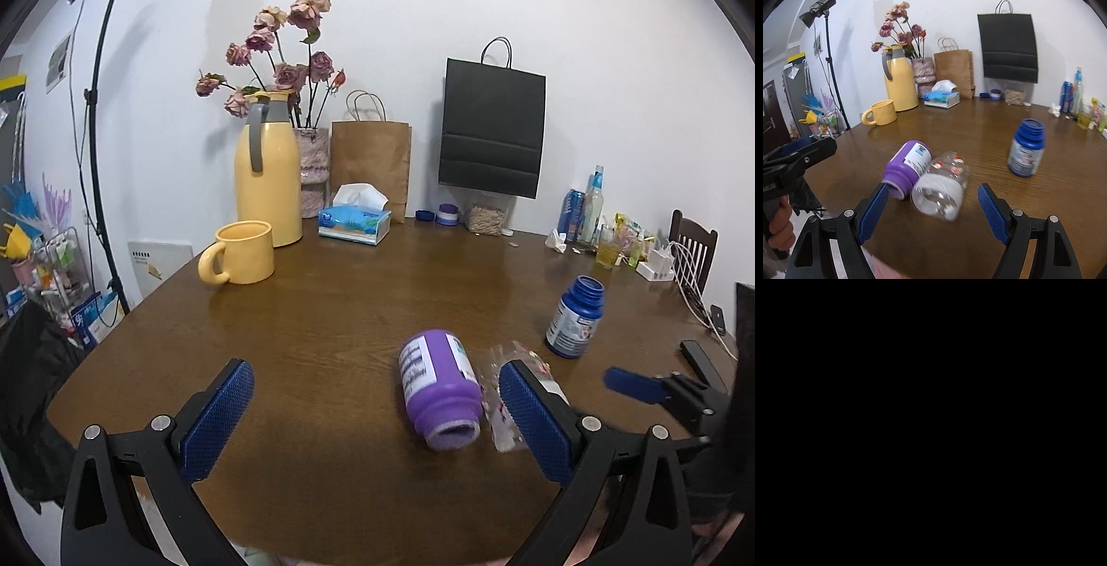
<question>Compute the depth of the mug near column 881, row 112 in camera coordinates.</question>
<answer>Its depth is about 48.8 cm.</answer>
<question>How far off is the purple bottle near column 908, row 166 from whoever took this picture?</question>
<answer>Close to 20.6 cm.</answer>
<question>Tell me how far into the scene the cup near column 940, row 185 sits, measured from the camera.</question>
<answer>15.9 cm, roughly.</answer>
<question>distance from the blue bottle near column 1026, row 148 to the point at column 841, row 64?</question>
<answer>I'd say 168.4 cm.</answer>
